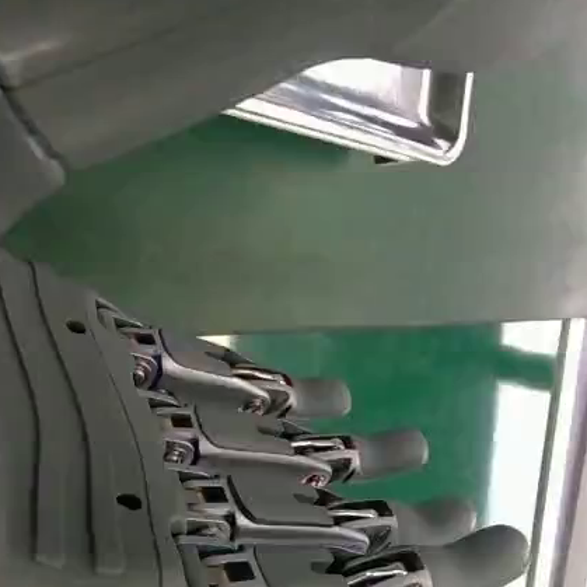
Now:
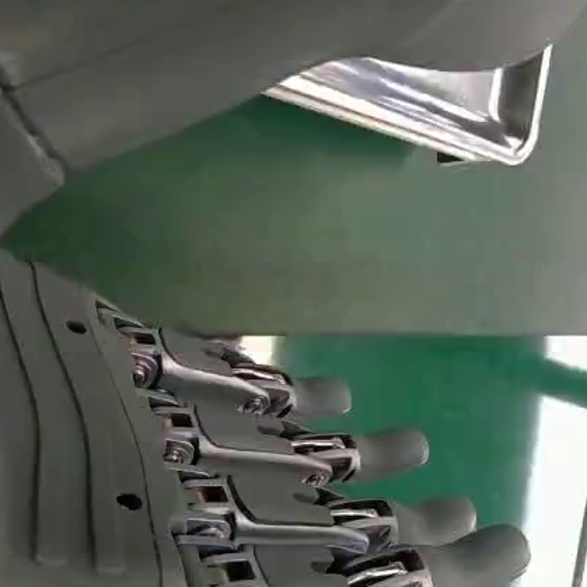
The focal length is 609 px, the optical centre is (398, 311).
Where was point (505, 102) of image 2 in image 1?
[432, 108]
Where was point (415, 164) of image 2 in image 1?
[354, 168]
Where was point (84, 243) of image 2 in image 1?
[37, 255]
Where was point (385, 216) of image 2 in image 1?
[330, 216]
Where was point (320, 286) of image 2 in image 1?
[269, 286]
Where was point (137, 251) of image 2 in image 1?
[90, 261]
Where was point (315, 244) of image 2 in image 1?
[263, 246]
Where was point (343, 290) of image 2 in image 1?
[293, 289]
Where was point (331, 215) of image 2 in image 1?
[277, 218]
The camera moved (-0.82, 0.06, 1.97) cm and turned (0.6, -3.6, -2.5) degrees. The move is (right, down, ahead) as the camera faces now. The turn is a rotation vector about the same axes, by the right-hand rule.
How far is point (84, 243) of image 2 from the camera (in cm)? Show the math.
In image 1: (37, 255)
Lens distortion: small
With the camera's turn undone = (37, 255) rotated by (-0.6, 3.6, 2.5) degrees = (90, 249)
Disparity in x = 90 - 84 = 6 px, too small to triangulate
Depth by eye: about 24.5 cm
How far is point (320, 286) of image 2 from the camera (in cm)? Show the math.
In image 1: (269, 286)
Lens distortion: small
With the camera's turn undone = (269, 286) rotated by (-0.6, 3.6, 2.5) degrees = (310, 288)
Disparity in x = 310 - 320 = -10 px
Pixels from centre = 310 - 398 = -88 px
Depth = (focal length * move right - pixels from centre * move ahead) / disparity = (609 * (-0.82) - (-88) * 1.97) / (-10) = (-499.38 - (-173.36)) / (-10) = -326.02 / (-10) = 32.6 cm
